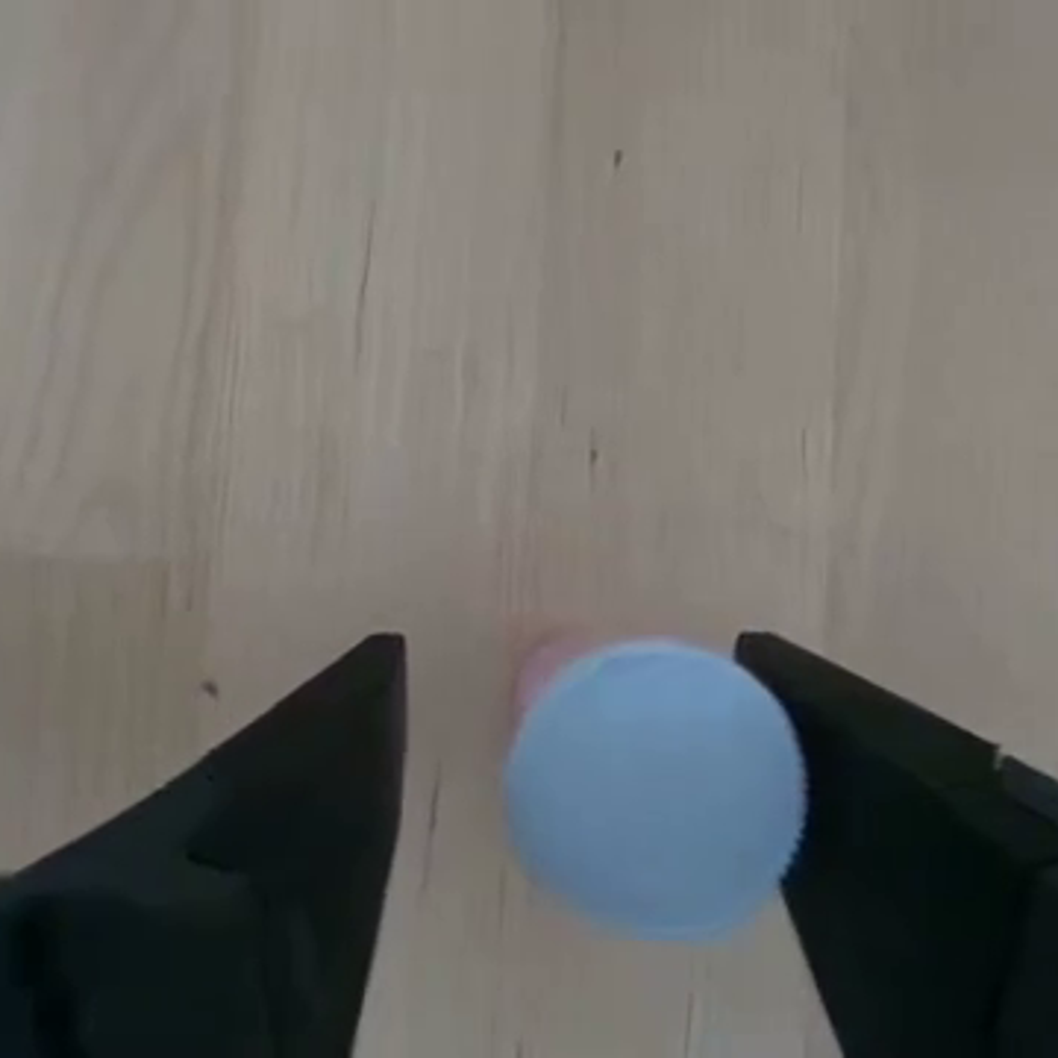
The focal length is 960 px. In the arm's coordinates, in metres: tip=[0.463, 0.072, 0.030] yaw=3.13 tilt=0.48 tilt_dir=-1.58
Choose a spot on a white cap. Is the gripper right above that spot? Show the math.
White cap: pixel (653, 786)
Where the gripper would land: (586, 686)
Gap right in the picture ≈ 0.003 m
Gap up in the picture ≈ -0.007 m
Picture right, in the arm's axes = (cos(yaw), sin(yaw)) = (cos(3.13), sin(3.13)) = (-1.000, 0.012)
Picture up, in the arm's axes = (-sin(yaw), cos(yaw)) = (-0.012, -1.000)
Move = gap right × picture right + gap up × picture up = 0.003 × (-1.000, 0.012) + (-0.007) × (-0.012, -1.000) = (-0.003, 0.007) m
New position = tip + move = (0.463, 0.072) + (-0.003, 0.007) = (0.460, 0.079) m
Length of the move = √((-0.003)² + 0.007²) = 0.008 m
Lined up (within 0.02 m)? 0.008 < 0.02, so yes
